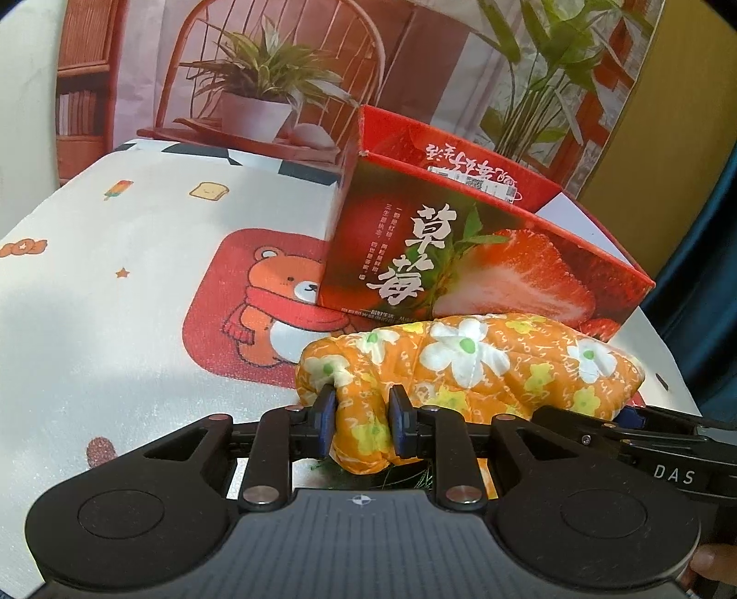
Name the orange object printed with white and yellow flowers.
a padded cloth item
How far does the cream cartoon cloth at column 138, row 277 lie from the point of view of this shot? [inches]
8.8in
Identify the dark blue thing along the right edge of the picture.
It is a blue curtain.
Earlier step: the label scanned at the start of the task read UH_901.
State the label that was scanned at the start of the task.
UH_901
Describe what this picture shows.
A black gripper is around an orange floral padded cloth on a white cartoon-print tablecloth, in front of an open red box with strawberries on it and a backdrop of plants and a chair.
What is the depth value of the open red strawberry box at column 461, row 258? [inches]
8.9in
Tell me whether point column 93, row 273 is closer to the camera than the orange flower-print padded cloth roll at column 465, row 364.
No
